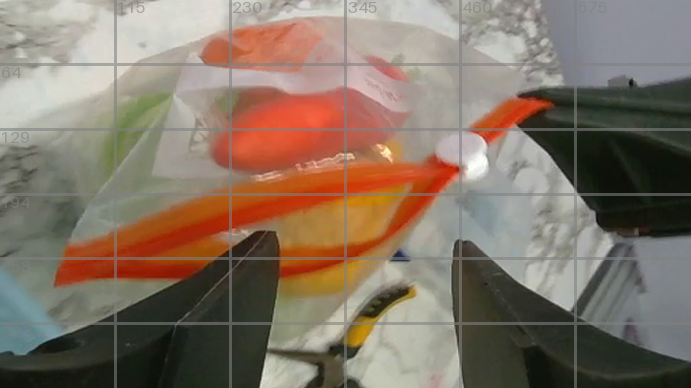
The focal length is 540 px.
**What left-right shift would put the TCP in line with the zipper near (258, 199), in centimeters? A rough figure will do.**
3 cm to the left.

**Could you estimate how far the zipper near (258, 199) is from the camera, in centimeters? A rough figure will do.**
15 cm.

